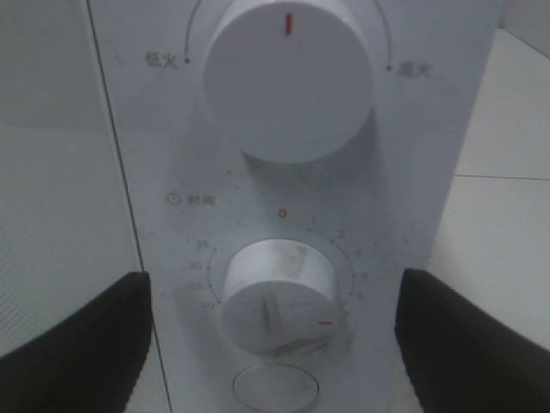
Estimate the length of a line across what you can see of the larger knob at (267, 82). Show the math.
Real size ~ 3.5 cm
Opposite edges: (204, 82), (372, 82)
Size in pixels = 372 - 204 = 168 px
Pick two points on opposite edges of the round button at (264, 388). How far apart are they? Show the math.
Real size ~ 3.5 cm
Opposite edges: (234, 388), (318, 388)
Size in pixels = 318 - 234 = 84 px
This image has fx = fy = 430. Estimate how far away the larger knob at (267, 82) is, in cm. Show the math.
Depth = focal length * real size / size in pixels = 430 * 3.5 / 168 = 9.0 cm
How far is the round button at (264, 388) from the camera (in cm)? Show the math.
Depth = focal length * real size / size in pixels = 430 * 3.5 / 84 = 17.9 cm
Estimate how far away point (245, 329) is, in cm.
13.3
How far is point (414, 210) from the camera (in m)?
0.126
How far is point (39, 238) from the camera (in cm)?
14.1
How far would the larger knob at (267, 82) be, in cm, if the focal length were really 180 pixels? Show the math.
Depth = focal length * real size / size in pixels = 180 * 3.5 / 168 = 3.8 cm
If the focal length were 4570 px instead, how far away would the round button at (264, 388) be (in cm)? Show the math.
Depth = focal length * real size / size in pixels = 4570 * 3.5 / 84 = 190.4 cm
